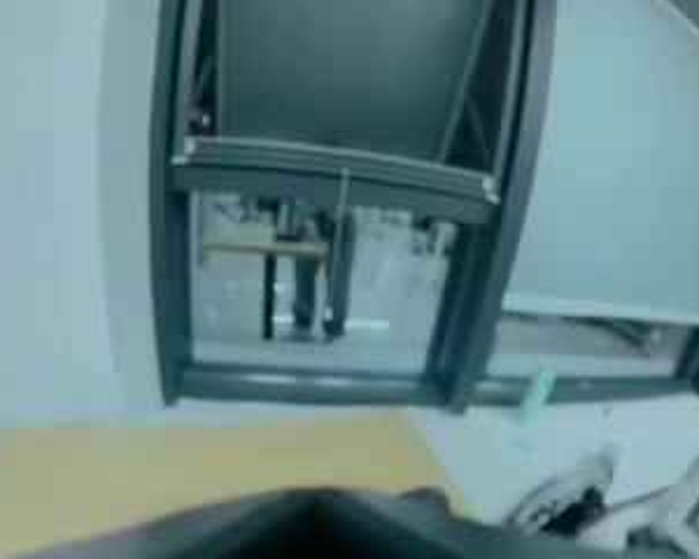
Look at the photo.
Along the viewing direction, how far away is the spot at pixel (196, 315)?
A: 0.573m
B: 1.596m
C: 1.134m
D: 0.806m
C
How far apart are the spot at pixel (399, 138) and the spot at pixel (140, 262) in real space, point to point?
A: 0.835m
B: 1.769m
A
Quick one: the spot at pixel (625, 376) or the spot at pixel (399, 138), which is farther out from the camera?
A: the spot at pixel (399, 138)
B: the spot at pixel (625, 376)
B
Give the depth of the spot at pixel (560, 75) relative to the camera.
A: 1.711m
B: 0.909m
B
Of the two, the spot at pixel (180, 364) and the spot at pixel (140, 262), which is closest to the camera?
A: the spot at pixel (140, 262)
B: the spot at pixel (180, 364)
A
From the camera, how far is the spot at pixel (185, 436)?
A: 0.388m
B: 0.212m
A
